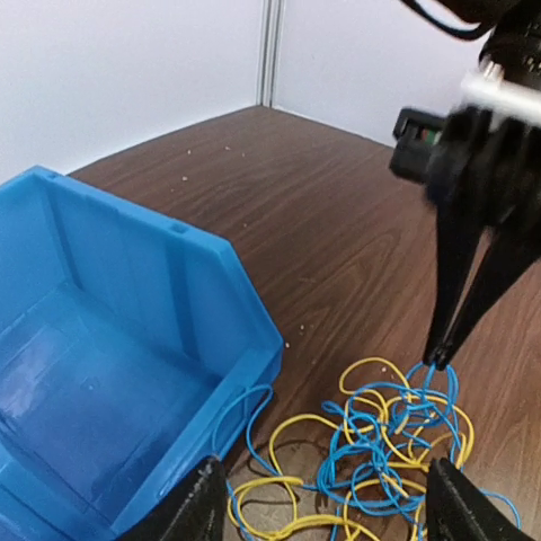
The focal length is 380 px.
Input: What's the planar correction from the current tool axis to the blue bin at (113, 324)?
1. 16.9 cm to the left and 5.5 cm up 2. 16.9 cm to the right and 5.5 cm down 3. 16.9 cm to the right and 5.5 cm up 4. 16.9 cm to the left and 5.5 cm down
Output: 4
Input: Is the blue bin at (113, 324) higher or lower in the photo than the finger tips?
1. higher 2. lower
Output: 1
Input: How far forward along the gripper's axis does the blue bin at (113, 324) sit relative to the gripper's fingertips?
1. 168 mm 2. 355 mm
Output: 1
